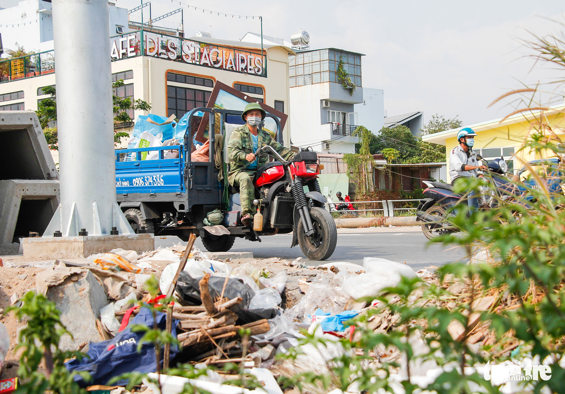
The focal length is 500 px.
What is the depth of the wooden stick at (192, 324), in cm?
292.6
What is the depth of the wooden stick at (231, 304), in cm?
296.6
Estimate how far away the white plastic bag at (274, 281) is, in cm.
440.2
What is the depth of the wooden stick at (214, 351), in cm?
283.8
